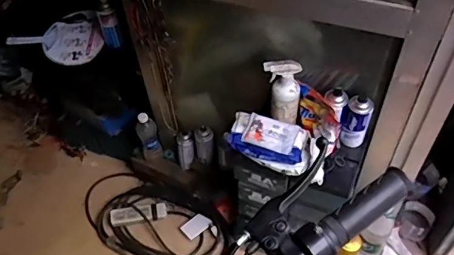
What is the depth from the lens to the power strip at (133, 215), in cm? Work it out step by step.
Opposite edges: (109, 218), (167, 210)
Actual size across the view ≈ 20.4 cm
Size in the image = √((167 - 109)² + (218 - 210)²) = 59 px
Focal length ≈ 460 px
Depth = focal length · actual size / size in the image = 460 · 20.4 / 59 = 159.1 cm
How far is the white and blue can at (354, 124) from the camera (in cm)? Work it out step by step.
Opposite edges: (364, 95), (347, 146)
Actual size across the view ≈ 13.4 cm
Size in the image = √((364 - 347)² + (146 - 95)²) = 54 px
Depth = focal length · actual size / size in the image = 460 · 13.4 / 54 = 114.1 cm
